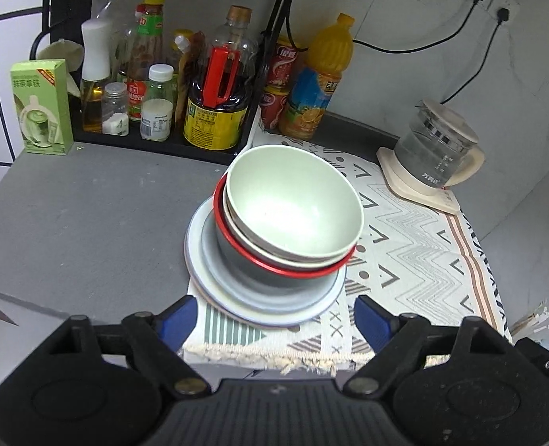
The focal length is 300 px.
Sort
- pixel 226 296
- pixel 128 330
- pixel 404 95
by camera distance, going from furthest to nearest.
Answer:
pixel 404 95 → pixel 226 296 → pixel 128 330

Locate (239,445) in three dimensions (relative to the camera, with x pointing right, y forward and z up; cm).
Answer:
(-0.6, 4.2, -4.0)

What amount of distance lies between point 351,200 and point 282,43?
34.8 cm

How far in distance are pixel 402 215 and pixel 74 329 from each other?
59.7 centimetres

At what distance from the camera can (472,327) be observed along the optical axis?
0.08 metres

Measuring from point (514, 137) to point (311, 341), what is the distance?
0.91 metres

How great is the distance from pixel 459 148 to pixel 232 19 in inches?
19.29

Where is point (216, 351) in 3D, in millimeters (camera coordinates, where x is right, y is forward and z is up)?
(-66, 310, -145)

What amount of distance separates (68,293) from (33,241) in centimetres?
10.3

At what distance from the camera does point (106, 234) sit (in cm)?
35.5

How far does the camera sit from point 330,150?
0.63m

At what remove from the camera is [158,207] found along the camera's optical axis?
410 millimetres

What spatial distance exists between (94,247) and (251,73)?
338 mm

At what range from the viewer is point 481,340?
2.96 inches

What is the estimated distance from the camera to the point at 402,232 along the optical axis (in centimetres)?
53.4

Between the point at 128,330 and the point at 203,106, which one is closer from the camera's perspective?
the point at 128,330

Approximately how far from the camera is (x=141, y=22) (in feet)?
1.16

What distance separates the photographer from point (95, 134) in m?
0.43

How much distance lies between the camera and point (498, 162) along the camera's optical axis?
77.5 cm

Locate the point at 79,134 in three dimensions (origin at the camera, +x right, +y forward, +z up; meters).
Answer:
(-0.346, 0.425, 0.159)

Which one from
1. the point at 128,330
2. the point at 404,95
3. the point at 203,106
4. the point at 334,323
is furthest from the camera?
the point at 404,95

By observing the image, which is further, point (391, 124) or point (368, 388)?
point (391, 124)

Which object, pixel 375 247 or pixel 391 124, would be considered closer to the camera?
pixel 375 247
